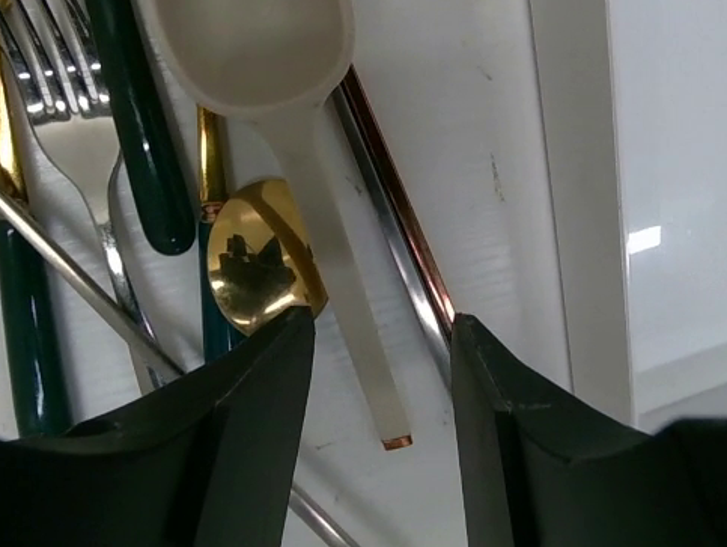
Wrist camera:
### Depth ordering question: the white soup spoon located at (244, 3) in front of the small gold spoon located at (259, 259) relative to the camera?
Yep

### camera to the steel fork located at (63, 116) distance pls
15.9 centimeters

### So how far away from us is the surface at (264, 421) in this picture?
10.4 centimeters

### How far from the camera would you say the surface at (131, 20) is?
15.0 centimeters

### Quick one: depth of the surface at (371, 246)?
19.1 centimeters

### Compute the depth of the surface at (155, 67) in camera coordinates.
15.9 centimeters

